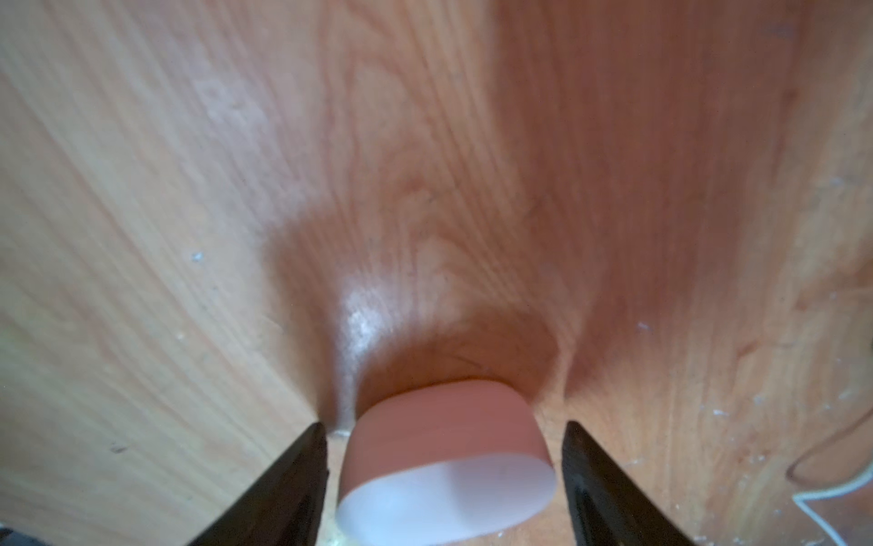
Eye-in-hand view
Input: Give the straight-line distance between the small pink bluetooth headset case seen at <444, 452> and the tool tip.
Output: Close to 1.0 inches.
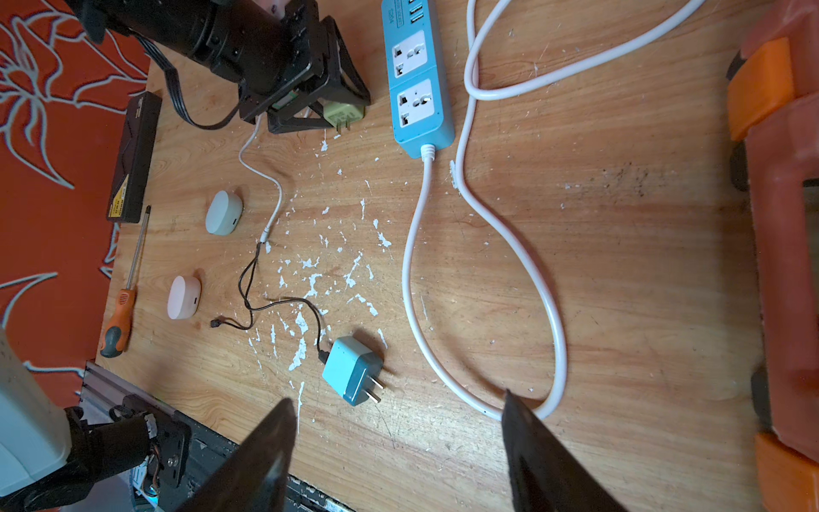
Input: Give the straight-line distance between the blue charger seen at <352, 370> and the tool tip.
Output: Close to 6.8 inches.
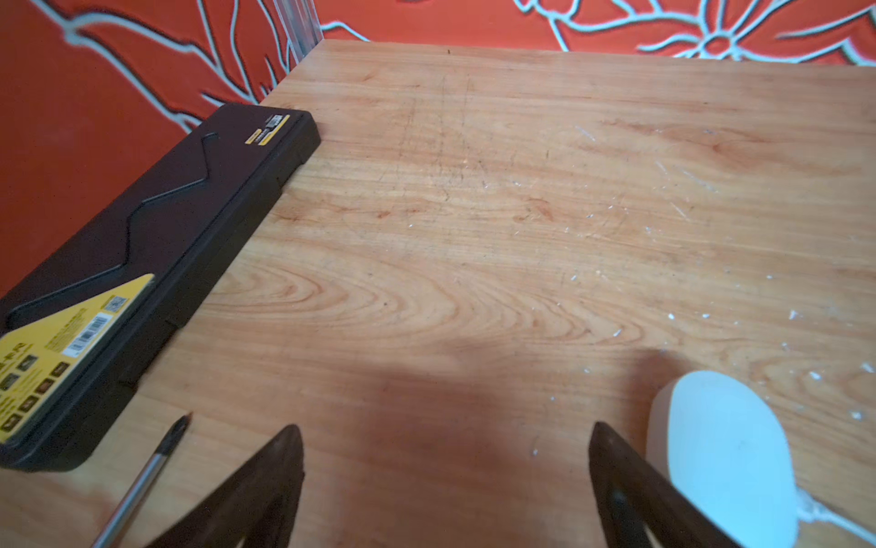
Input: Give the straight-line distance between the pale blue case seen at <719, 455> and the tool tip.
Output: Close to 4.4 inches.
